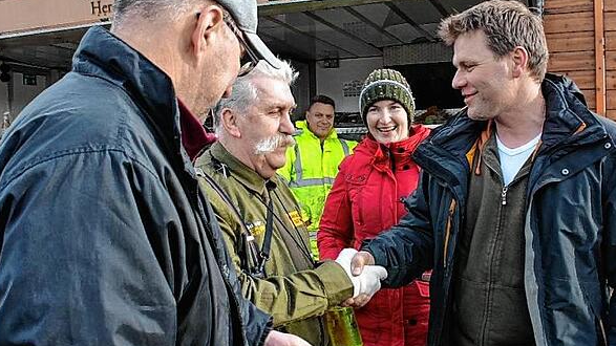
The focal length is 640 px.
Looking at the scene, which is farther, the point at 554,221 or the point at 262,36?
the point at 262,36

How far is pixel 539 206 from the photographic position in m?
2.16

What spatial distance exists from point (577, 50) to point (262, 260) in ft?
13.6

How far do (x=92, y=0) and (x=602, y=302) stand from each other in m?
4.98

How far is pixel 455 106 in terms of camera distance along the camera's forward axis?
28.2 ft

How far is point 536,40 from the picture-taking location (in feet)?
7.57

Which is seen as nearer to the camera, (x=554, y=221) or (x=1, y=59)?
(x=554, y=221)

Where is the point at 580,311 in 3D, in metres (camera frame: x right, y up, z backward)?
(0.87, -0.45, -2.11)

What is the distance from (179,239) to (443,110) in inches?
248

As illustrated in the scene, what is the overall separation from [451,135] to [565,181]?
0.52 metres

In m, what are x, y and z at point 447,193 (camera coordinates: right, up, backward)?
(0.53, -0.08, -2.47)

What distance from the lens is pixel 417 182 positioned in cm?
308

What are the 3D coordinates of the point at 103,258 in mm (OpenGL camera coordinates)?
(-307, -128, -950)

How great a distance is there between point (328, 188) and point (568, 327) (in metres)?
3.29

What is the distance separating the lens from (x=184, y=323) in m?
1.14

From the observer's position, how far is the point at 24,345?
0.91 meters

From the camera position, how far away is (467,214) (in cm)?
238

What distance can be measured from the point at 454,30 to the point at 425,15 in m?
4.42

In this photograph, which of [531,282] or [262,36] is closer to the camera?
[531,282]

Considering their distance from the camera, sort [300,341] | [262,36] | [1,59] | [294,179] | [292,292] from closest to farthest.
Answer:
[300,341] < [292,292] < [294,179] < [262,36] < [1,59]

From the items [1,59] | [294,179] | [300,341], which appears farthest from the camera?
[1,59]

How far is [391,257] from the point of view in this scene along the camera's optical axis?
2619 mm

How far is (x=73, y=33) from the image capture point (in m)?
6.16
